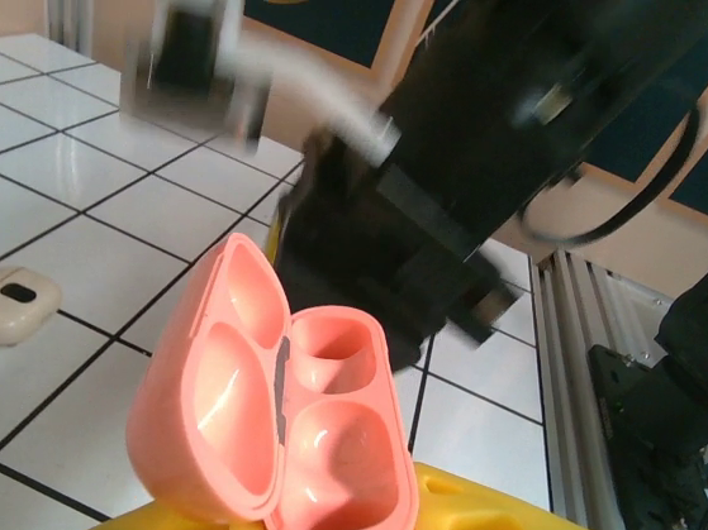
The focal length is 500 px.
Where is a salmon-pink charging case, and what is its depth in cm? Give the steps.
Location: (266, 418)
Opposite edges: (156, 350), (416, 516)
Apparent size = √((416 − 156)² + (516 − 350)²) = 308 px
True size ≈ 4.1 cm
Distance from the camera = focal length × true size ÷ apparent size = 500 × 4.1 ÷ 308 = 6.7 cm
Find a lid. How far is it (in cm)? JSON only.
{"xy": [226, 391], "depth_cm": 7.0}
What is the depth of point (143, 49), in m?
0.12
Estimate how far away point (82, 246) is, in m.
0.37
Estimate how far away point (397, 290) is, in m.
0.15
